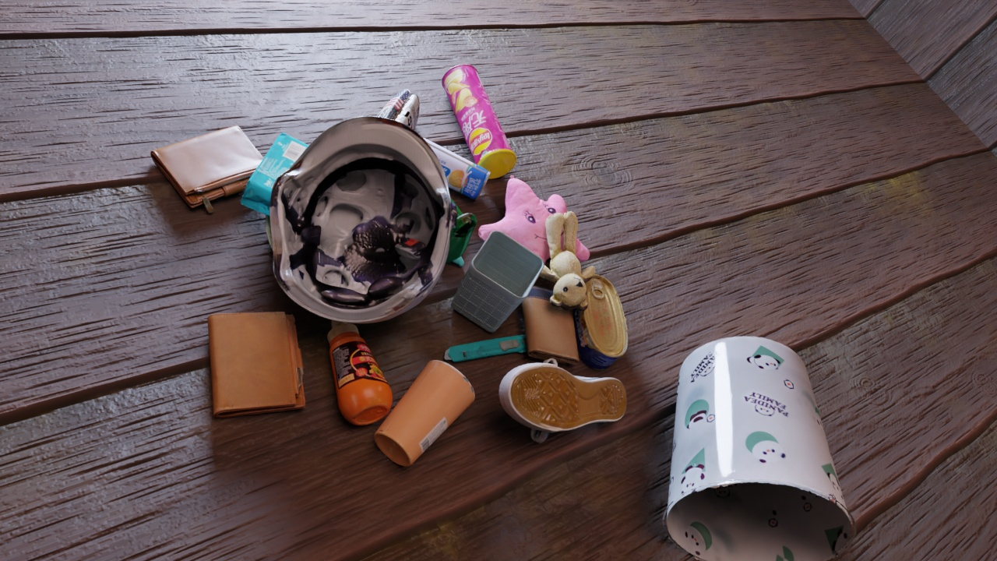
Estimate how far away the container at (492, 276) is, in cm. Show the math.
Opposite edges: (520, 244), (470, 320)
Real span parallel to the image plane: about 13.2 cm
Span in pixels = sqrt((520 - 470)^2 + (320 - 244)^2) = 91 px
Focal length: about 710 px
Depth = focal length * real span / span in pixels = 710 * 13.2 / 91 = 103.0 cm
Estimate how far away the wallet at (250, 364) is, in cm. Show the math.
Opposite edges: (256, 312), (256, 413)
Real span parallel to the image plane: about 12.4 cm
Span in pixels = 413 - 312 = 101 px
Depth = focal length * real span / span in pixels = 710 * 12.4 / 101 = 87.2 cm
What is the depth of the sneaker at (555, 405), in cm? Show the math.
Opposite edges: (506, 412), (619, 380)
Real span parallel to the image plane: about 16.1 cm
Span in pixels = sqrt((619 - 506)^2 + (412 - 380)^2) = 117 px
Depth = focal length * real span / span in pixels = 710 * 16.1 / 117 = 97.7 cm
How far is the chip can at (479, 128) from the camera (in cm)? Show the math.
Opposite edges: (453, 66), (504, 176)
Real span parallel to the image plane: about 21.1 cm
Span in pixels = sqrt((504 - 453)^2 + (176 - 66)^2) = 121 px
Depth = focal length * real span / span in pixels = 710 * 21.1 / 121 = 123.8 cm
